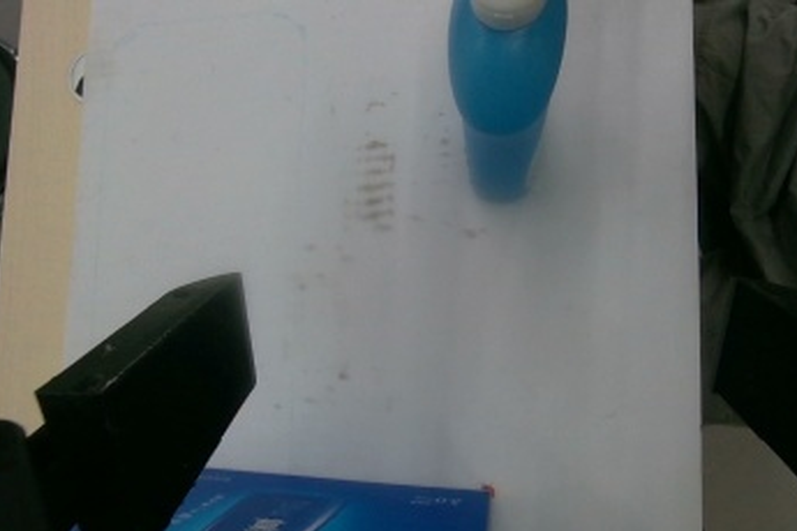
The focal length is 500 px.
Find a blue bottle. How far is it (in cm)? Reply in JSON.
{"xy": [507, 31], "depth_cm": 20.7}
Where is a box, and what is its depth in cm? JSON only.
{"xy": [248, 513], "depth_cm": 30.5}
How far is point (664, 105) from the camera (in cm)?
37.0
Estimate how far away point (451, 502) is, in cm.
33.8
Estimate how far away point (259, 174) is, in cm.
40.9
